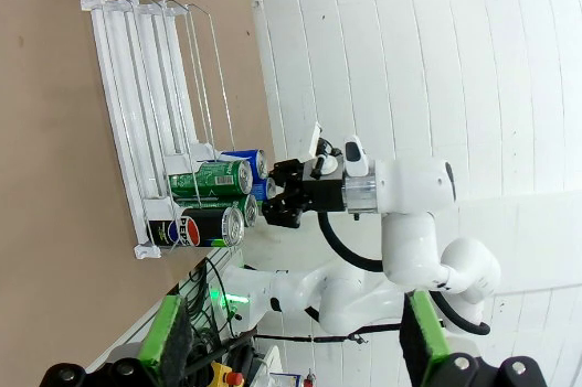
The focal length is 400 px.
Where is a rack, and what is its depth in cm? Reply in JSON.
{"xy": [157, 144], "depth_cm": 62.0}
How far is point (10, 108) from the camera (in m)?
0.38
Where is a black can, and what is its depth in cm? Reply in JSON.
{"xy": [204, 227], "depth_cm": 53.1}
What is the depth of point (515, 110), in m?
1.56
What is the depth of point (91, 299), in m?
0.48
